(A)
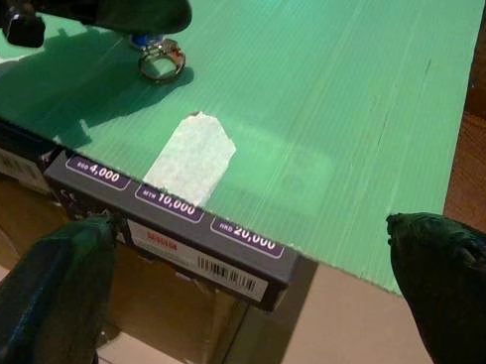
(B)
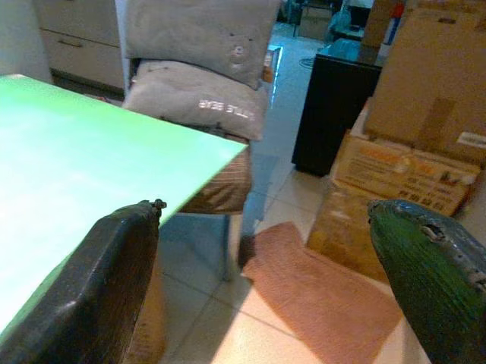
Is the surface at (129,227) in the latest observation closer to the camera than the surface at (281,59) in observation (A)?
yes
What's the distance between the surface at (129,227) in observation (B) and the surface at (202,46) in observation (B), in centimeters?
around 88.6 cm
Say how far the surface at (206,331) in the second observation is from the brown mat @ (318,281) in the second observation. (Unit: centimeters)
around 38.1 cm
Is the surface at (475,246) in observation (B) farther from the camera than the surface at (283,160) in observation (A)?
no
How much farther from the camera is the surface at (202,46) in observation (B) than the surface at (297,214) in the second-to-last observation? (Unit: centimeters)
67.2 cm
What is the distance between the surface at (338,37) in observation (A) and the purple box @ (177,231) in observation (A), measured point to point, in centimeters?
around 18.5 cm
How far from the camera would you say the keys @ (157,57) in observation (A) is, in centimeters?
around 24.2 cm
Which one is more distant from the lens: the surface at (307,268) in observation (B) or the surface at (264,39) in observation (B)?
the surface at (307,268) in observation (B)
